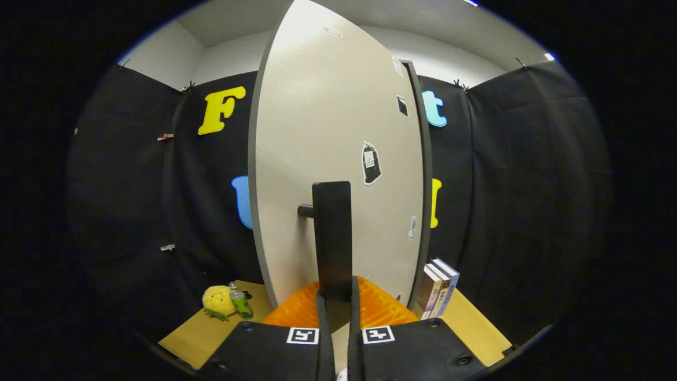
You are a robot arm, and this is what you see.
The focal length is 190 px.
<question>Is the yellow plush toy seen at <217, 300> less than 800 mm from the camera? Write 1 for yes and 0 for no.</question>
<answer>1</answer>
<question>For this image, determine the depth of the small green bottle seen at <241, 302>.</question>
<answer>around 471 mm</answer>
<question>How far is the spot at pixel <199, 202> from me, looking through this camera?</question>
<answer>around 709 mm</answer>
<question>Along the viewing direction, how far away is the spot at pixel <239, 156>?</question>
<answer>around 733 mm</answer>
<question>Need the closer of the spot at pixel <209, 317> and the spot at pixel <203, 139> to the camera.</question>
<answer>the spot at pixel <209, 317></answer>
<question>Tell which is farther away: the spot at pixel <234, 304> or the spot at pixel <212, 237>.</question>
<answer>the spot at pixel <212, 237></answer>
